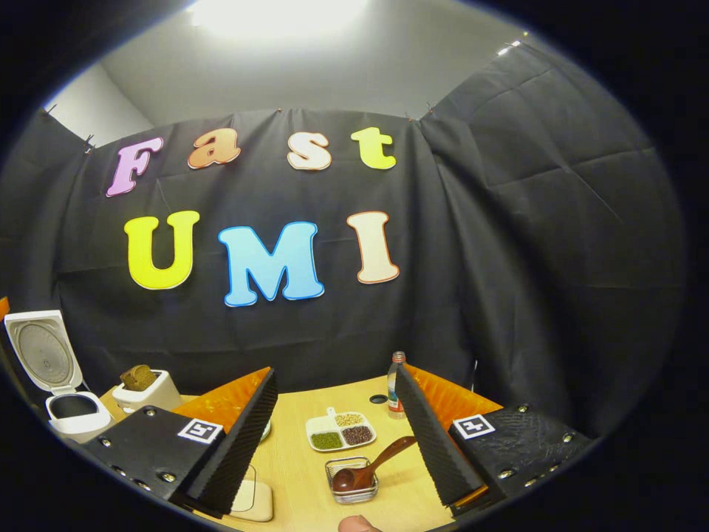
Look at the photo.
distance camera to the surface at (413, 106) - 1.119 m
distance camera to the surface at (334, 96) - 1.254 m
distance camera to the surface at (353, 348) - 0.835 m
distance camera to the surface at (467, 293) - 0.817 m
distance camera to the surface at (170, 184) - 0.662 m
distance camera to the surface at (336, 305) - 0.834 m
